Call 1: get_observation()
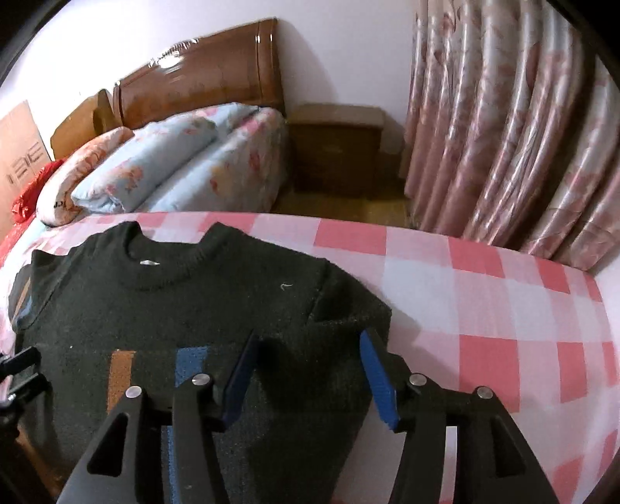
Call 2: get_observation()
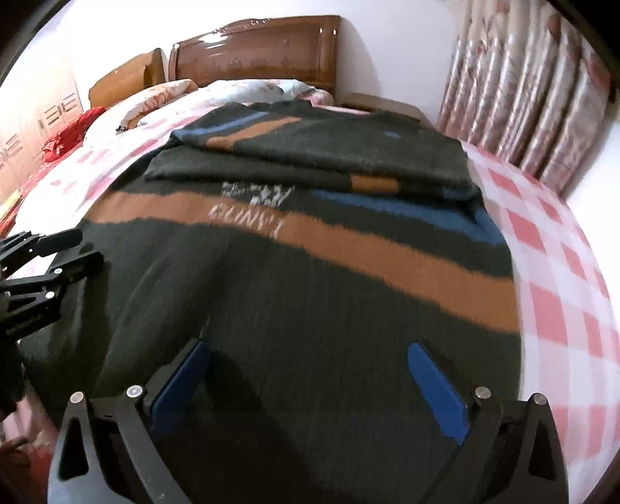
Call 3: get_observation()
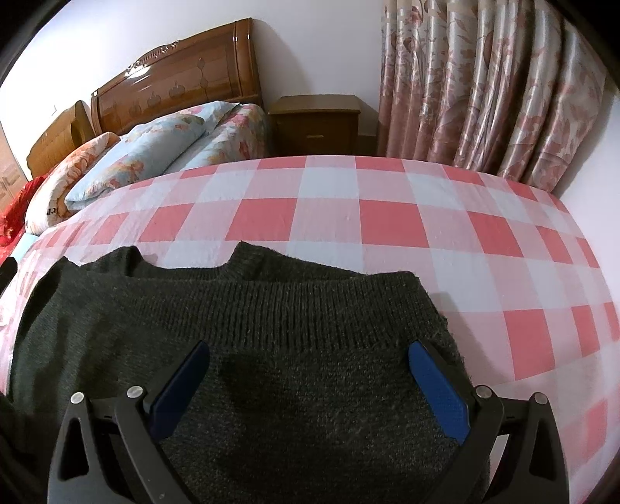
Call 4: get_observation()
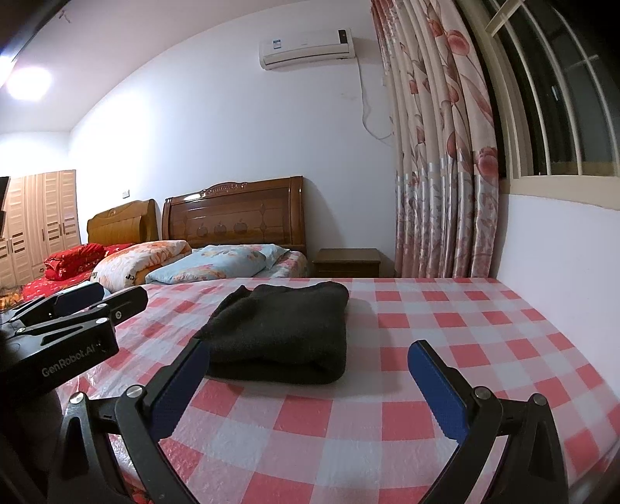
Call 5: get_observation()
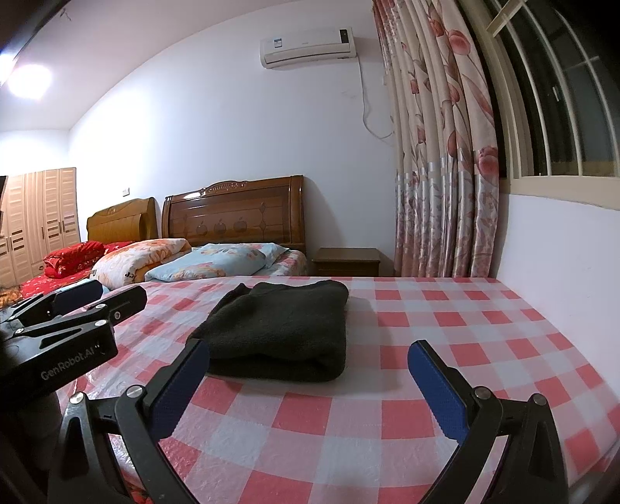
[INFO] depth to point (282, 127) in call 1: 110.3 centimeters.
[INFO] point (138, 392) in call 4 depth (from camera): 6.0 centimeters.
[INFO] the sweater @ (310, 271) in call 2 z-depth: 13.4 centimeters.
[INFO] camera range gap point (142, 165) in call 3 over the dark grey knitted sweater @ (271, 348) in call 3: 47.8 centimeters.
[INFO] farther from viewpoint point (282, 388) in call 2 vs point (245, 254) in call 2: Point (245, 254) in call 2.
